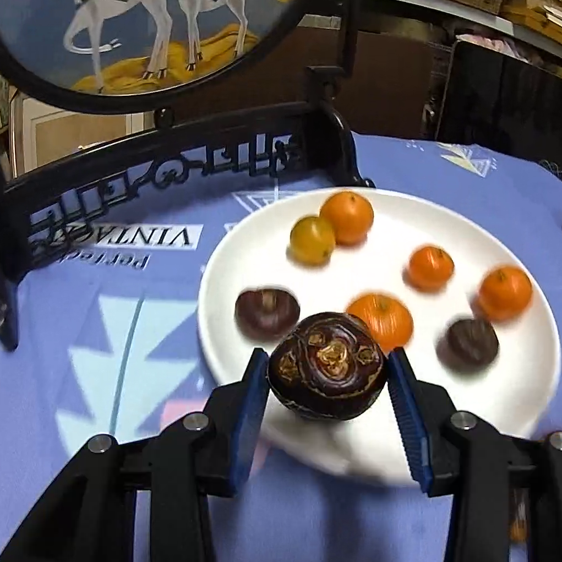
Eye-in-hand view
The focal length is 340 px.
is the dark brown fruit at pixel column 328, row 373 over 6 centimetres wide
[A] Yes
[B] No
B
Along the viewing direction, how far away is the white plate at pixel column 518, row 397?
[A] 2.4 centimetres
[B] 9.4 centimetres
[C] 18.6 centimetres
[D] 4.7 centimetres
C
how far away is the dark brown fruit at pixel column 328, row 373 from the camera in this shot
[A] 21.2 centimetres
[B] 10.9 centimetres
B
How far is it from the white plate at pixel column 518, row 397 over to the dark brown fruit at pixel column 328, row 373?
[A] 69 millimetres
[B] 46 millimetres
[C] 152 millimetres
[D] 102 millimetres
C
